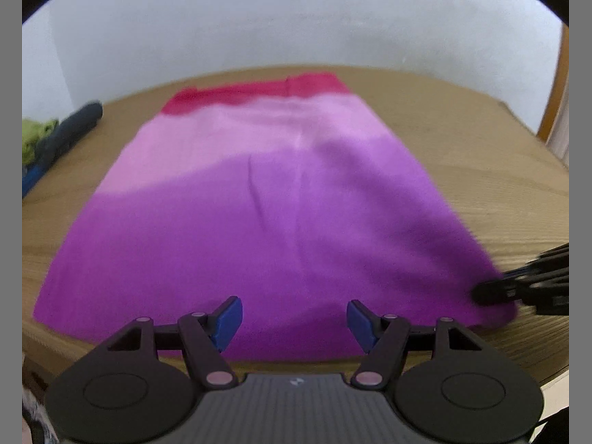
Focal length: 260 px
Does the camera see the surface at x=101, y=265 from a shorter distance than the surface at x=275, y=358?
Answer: no
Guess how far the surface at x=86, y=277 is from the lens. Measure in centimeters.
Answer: 21 cm
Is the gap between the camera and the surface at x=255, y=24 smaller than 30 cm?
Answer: no
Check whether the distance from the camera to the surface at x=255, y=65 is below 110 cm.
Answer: yes
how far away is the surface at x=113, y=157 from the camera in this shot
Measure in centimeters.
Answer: 38 cm
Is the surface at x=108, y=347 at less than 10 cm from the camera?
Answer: yes
